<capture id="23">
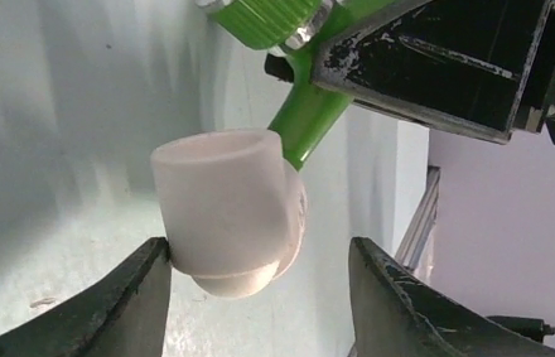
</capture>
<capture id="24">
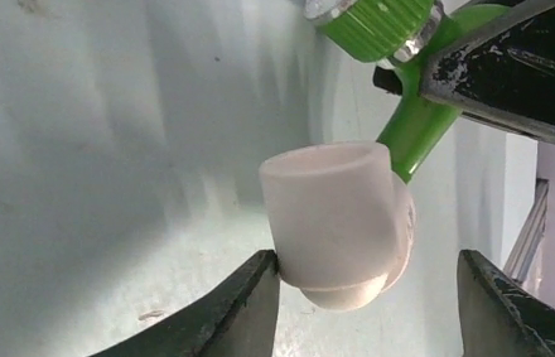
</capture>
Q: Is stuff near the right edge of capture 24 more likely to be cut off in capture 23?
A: no
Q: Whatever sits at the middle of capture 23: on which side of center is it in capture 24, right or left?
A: right
